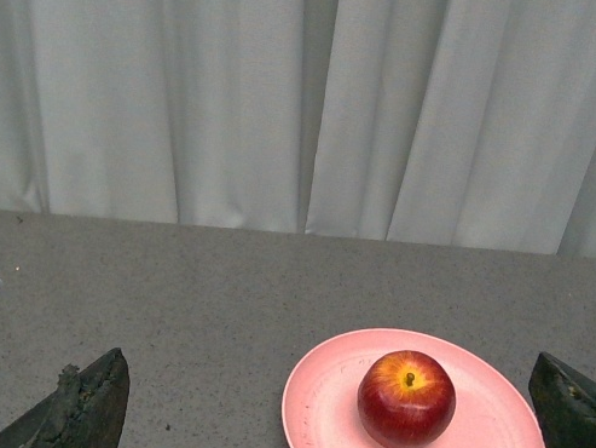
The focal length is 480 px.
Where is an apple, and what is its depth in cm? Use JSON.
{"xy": [406, 395], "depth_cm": 38.3}
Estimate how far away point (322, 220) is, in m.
0.73
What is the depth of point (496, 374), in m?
0.47
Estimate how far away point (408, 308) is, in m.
0.60
